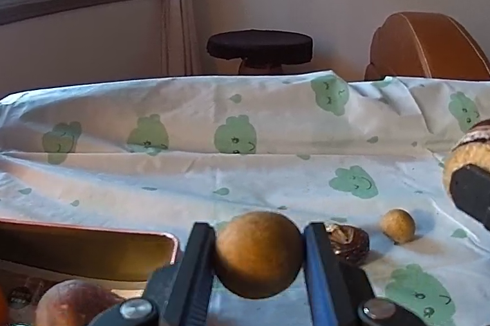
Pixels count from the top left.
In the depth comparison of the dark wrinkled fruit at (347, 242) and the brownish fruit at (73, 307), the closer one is the brownish fruit.
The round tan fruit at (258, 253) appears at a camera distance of 10 cm.
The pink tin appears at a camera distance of 21 cm.
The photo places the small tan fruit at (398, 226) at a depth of 27 cm.
